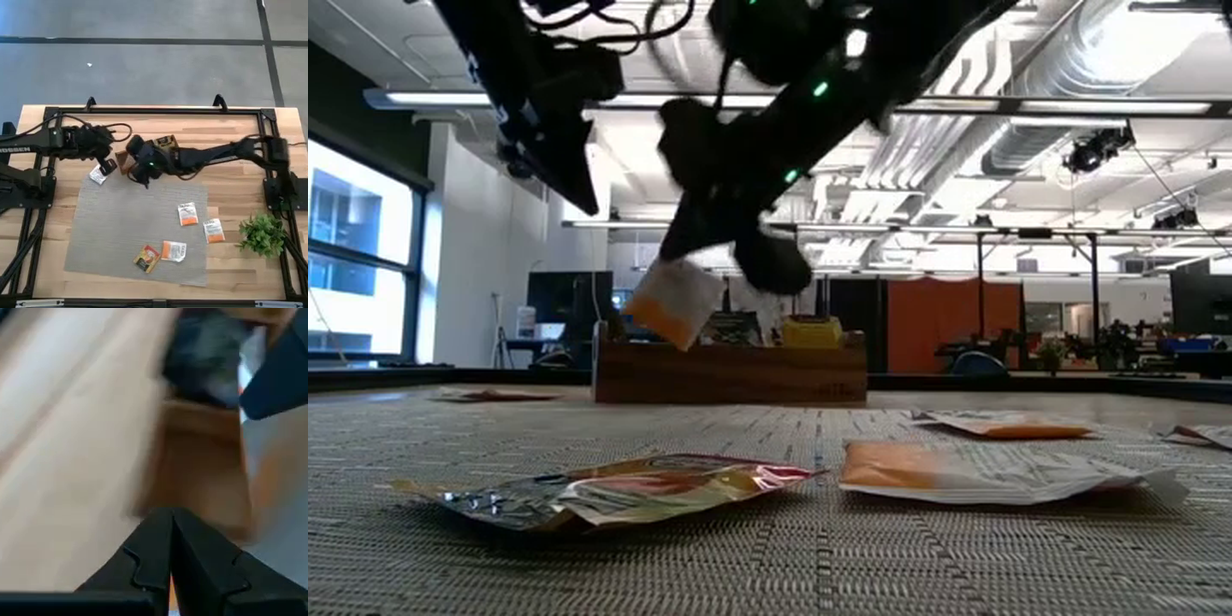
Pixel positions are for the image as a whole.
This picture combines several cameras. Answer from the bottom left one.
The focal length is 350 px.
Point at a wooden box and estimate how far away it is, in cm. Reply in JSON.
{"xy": [199, 471], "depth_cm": 27.4}
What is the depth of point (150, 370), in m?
0.305
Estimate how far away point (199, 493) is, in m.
0.270
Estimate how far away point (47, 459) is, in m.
0.294
